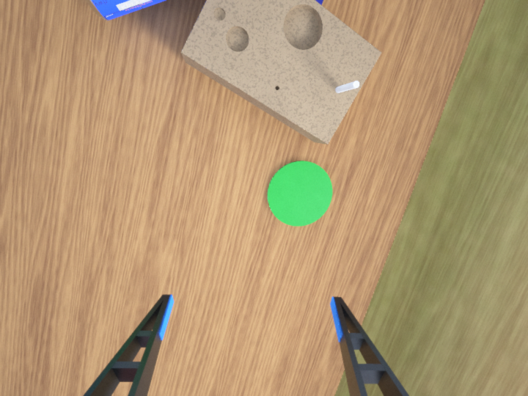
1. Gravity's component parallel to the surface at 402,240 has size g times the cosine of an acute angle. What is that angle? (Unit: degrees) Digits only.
0
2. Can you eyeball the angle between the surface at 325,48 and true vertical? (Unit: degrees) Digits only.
90
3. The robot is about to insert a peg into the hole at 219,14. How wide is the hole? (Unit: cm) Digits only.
1.1
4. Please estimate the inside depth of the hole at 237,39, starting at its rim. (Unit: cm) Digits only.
0.5
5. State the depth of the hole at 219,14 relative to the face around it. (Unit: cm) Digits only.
0.3
